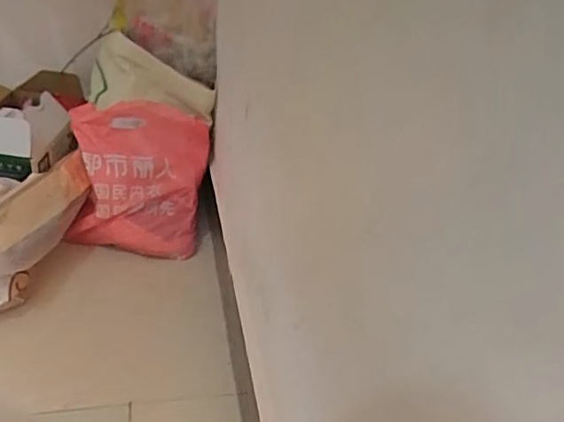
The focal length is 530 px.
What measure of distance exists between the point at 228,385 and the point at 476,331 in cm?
44.0

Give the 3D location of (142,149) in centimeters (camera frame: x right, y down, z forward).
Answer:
(-26.2, -11.5, 98.8)

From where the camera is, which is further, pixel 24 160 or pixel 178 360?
pixel 24 160

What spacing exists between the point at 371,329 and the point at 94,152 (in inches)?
24.33

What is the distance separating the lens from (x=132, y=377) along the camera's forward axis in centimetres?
79.0

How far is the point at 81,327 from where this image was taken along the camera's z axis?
33.90 inches

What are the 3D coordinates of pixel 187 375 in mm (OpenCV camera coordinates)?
(-146, 254, 813)

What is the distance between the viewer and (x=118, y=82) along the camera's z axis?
1050 mm

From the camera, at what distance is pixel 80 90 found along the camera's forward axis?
109.2cm

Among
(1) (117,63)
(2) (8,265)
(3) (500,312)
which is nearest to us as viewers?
(2) (8,265)

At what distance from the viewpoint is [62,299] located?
897 millimetres

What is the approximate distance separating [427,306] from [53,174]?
0.723m

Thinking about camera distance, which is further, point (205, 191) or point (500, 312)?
point (205, 191)

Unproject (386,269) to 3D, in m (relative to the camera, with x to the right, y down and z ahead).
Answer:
(0.196, 0.111, 0.992)

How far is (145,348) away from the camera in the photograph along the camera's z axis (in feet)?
2.762

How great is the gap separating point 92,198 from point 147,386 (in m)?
0.356

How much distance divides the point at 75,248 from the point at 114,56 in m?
0.372

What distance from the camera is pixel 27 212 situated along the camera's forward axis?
853 millimetres

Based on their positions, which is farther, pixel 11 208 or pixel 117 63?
pixel 117 63

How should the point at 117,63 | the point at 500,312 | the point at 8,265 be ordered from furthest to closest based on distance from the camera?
1. the point at 117,63
2. the point at 500,312
3. the point at 8,265

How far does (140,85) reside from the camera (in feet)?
3.433

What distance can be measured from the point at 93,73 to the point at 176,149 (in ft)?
0.709

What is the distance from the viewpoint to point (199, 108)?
3.499 ft
